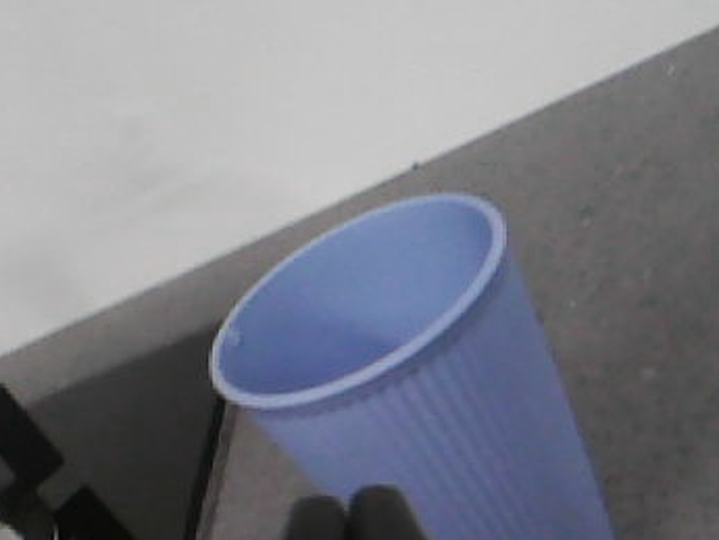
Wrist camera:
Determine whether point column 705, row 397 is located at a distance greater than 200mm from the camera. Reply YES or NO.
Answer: YES
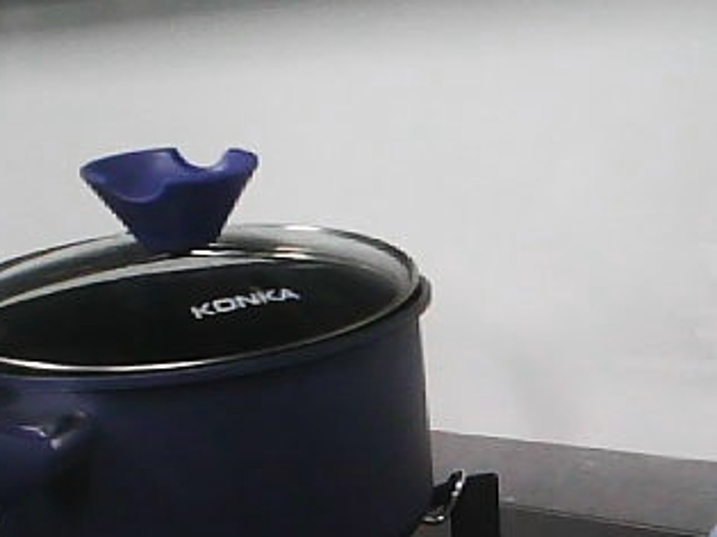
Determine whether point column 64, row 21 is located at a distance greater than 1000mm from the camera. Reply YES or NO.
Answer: NO
